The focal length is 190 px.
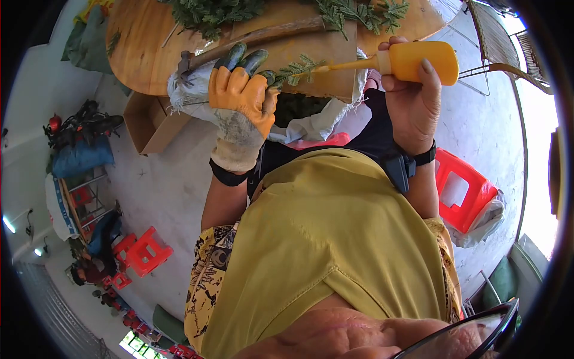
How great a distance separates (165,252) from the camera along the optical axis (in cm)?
168.0

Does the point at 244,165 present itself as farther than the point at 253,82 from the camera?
Yes

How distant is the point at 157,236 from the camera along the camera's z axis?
166.5cm

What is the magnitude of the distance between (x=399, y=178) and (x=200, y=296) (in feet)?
1.020

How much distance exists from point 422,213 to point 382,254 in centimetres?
13.7

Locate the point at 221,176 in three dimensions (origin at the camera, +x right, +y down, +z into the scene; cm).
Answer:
(-9.6, 0.5, 28.6)

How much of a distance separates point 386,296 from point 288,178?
0.247 metres

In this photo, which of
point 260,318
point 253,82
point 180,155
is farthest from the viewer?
point 180,155

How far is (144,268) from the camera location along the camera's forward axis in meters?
1.325

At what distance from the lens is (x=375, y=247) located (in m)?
0.183

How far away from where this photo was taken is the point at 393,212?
0.213 m

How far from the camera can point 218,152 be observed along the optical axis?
0.879ft

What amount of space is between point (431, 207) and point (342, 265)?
20.5cm

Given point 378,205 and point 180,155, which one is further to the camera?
point 180,155

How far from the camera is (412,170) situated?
21.1cm

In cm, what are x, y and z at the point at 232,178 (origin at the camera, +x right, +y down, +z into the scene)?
(-7.7, 0.7, 28.2)

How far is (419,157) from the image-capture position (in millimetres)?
203

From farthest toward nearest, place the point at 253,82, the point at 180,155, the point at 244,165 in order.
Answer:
the point at 180,155, the point at 244,165, the point at 253,82

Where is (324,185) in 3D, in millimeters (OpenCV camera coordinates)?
(69, 19, 286)

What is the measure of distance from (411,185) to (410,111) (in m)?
0.110

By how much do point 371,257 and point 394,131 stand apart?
6.81 inches

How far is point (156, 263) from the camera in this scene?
1.576m
